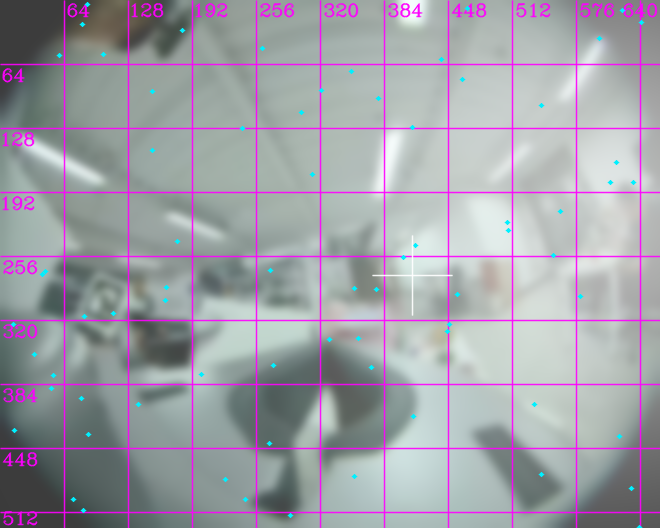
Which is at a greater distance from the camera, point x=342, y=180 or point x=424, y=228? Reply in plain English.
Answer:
Point x=424, y=228, I'd say.
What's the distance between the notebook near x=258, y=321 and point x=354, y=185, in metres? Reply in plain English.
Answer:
approx 2.86 metres
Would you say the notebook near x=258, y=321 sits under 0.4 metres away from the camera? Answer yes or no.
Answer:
Yes.
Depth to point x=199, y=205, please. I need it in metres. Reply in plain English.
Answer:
Point x=199, y=205 sits about 2.11 metres away.
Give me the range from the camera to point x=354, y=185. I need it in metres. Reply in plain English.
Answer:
2.61 metres, roughly.
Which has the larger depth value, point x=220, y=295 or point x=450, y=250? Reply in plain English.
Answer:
Point x=220, y=295 is farther.
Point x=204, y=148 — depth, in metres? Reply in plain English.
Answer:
About 1.24 metres.
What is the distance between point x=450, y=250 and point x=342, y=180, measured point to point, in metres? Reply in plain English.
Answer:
They're about 3.15 metres apart.
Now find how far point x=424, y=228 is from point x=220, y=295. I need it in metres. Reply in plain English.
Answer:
That's roughly 8.61 metres.
